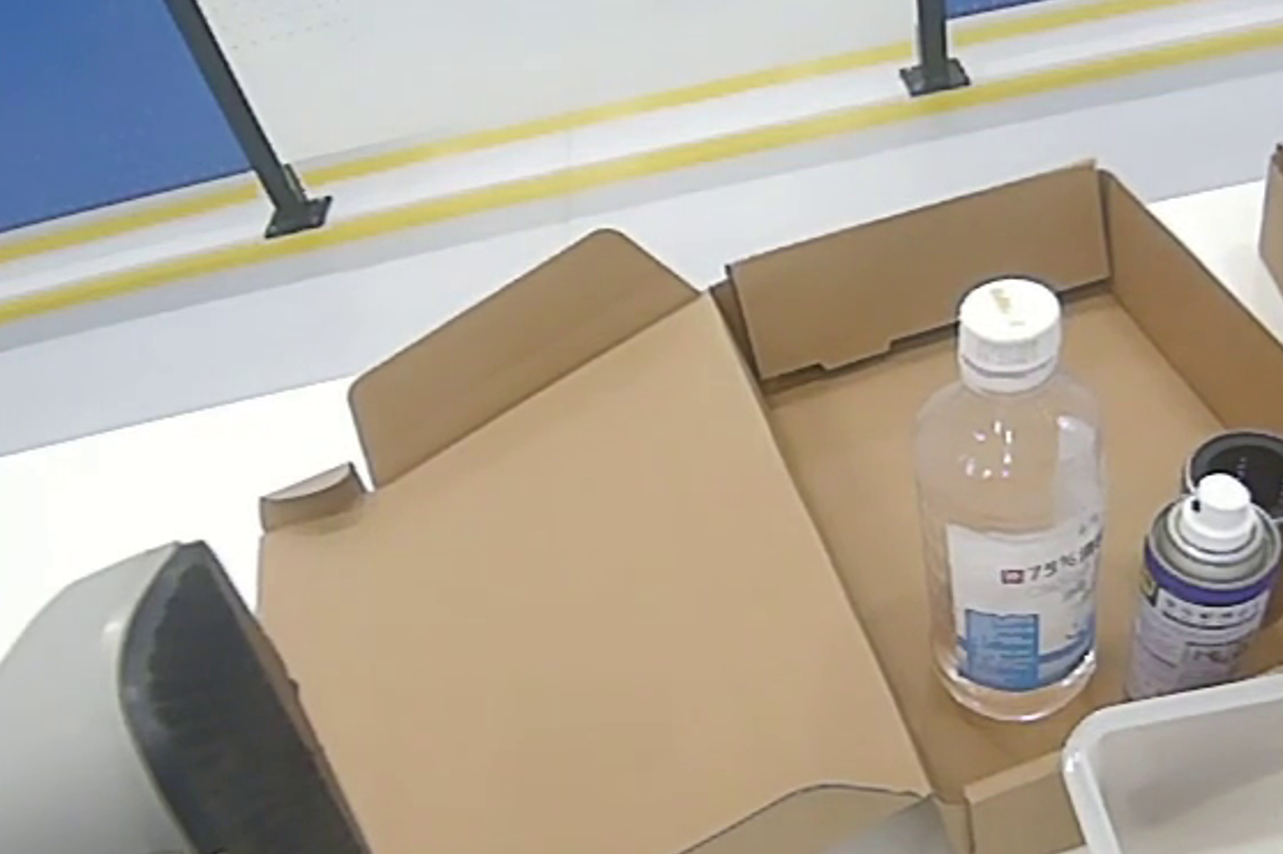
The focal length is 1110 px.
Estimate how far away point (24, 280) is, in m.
2.41
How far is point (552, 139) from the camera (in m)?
2.46
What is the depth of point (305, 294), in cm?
223.4
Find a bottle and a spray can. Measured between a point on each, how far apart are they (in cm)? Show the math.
Bottle: pixel (1009, 458), depth ≈ 35.2 cm
Spray can: pixel (1214, 550), depth ≈ 36.3 cm
Offset across the image ≈ 7.6 cm
Depth offset = 36.3 − 35.2 = 1.1 cm
Total distance = √(offset across the image² + depth offset²) = √(7.6² + 1.1²) = 7.7 cm
